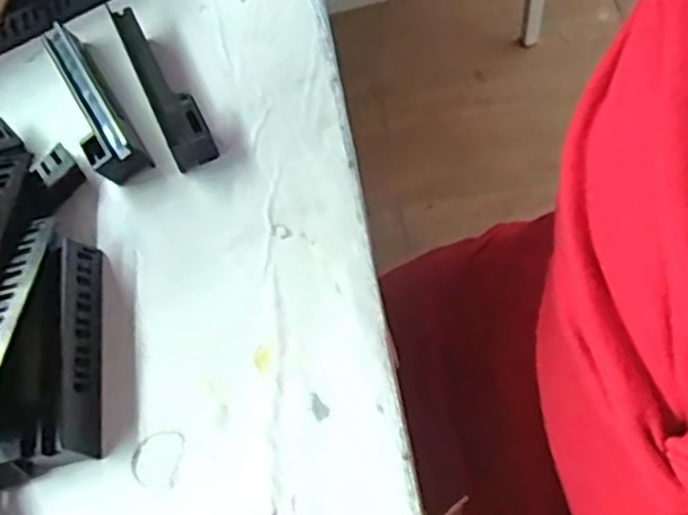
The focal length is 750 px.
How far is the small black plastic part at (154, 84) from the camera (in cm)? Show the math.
Edge pixels: (128, 7), (201, 168)
Real size ≈ 8.7 cm
Size in pixels = √((201 − 128)² + (168 − 7)²) = 177 px
Distance from the camera = focal length × real size ÷ size in pixels = 750 × 8.7 ÷ 177 = 36.9 cm
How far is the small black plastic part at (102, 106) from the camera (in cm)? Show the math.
Edge pixels: (46, 33), (131, 180)
Real size ≈ 8.2 cm
Size in pixels = √((131 − 46)² + (180 − 33)²) = 170 px
Distance from the camera = focal length × real size ÷ size in pixels = 750 × 8.2 ÷ 170 = 36.2 cm
